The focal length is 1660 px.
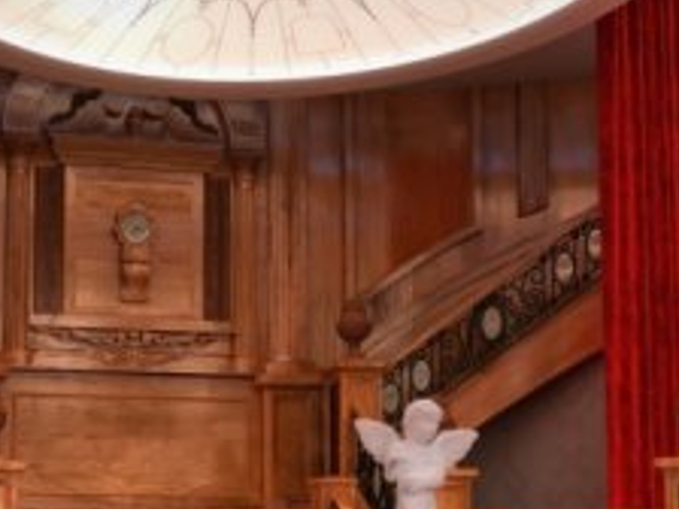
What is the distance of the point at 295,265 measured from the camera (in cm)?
1279

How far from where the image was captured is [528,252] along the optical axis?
38.9ft

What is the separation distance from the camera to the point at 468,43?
1011 cm

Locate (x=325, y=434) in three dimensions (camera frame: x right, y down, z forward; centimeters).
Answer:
(-10, 131, 1207)

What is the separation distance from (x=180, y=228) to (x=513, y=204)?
2.66 m

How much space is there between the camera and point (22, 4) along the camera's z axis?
9.52 m

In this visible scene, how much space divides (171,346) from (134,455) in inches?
34.3

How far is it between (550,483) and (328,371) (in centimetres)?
195

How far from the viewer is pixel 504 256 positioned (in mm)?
12695

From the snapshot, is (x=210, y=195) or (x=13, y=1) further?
(x=210, y=195)

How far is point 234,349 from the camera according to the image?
12.4 m

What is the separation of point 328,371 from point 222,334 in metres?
1.36

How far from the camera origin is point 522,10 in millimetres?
9778

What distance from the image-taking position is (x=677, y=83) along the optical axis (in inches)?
428

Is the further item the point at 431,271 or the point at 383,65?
the point at 431,271

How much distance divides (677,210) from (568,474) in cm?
227

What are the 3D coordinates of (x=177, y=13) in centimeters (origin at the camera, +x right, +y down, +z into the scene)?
(-95, -141, 980)

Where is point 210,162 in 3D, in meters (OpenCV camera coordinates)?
(-0.98, -0.70, 12.66)

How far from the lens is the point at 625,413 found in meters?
10.4

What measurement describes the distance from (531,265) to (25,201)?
3.72 m

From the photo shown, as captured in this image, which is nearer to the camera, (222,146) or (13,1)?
(13,1)
